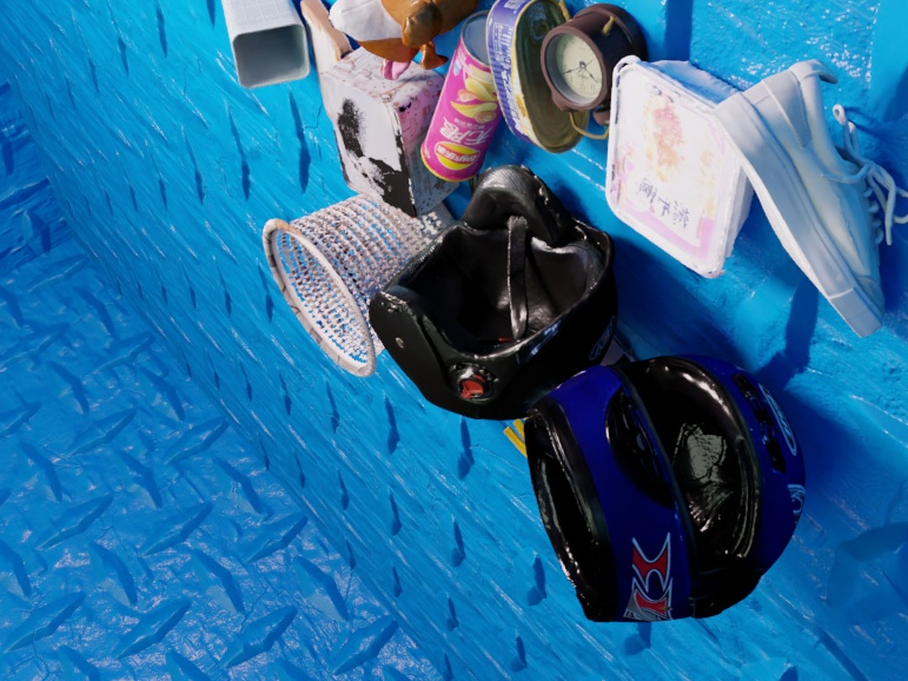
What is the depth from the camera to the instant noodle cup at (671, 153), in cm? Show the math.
Edges: (686, 62), (686, 266)
True size across the view ≈ 17.0 cm
Size in the image = 266 − 62 = 204 px
Focal length ≈ 1080 px
Depth = focal length × true size / size in the image = 1080 × 17.0 / 204 = 90.0 cm
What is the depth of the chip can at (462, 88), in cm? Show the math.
Edges: (486, 12), (432, 173)
True size across the view ≈ 17.3 cm
Size in the image = √((486 − 432)² + (173 − 12)²) = 170 px
Depth = focal length × true size / size in the image = 1080 × 17.3 / 170 = 109.9 cm
